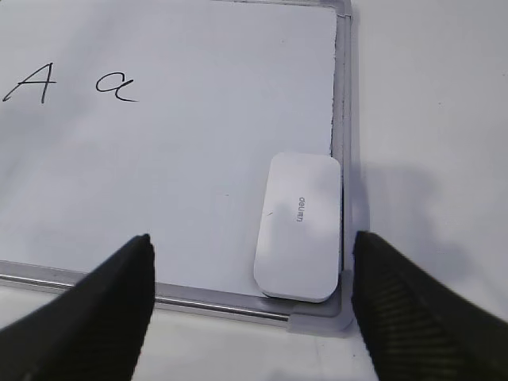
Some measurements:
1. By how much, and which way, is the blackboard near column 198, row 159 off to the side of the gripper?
4.9 cm to the left, more or less.
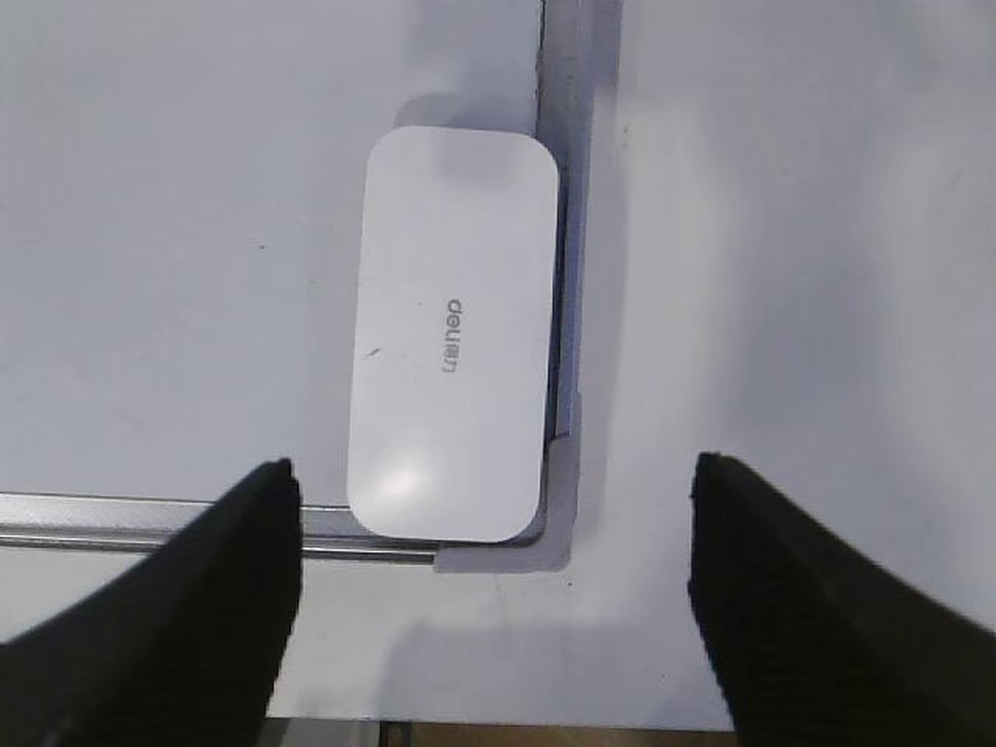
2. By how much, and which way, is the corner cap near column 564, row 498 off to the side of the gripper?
2.7 cm to the right, more or less.
